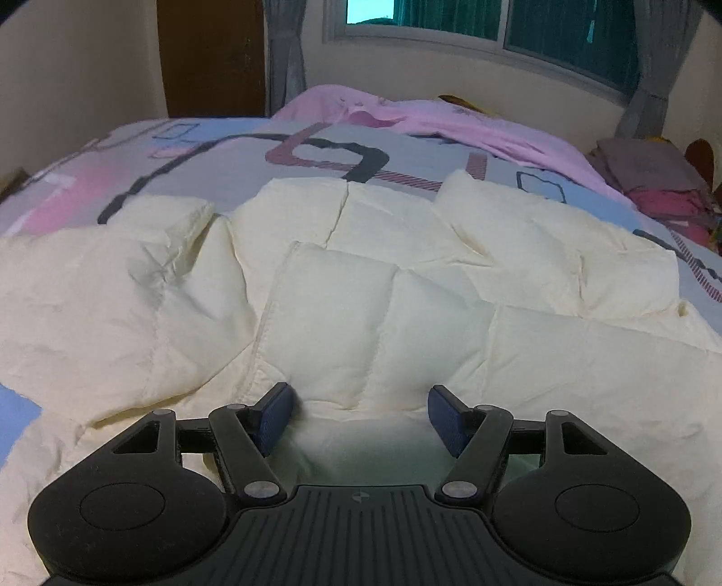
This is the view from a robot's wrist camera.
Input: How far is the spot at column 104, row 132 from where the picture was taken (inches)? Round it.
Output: 55 in.
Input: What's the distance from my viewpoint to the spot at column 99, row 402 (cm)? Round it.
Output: 12 cm.
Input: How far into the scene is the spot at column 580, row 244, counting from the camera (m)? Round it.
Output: 0.21 m.
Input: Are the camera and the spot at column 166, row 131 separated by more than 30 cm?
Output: Yes.
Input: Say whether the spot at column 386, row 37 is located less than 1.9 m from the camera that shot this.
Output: Yes.
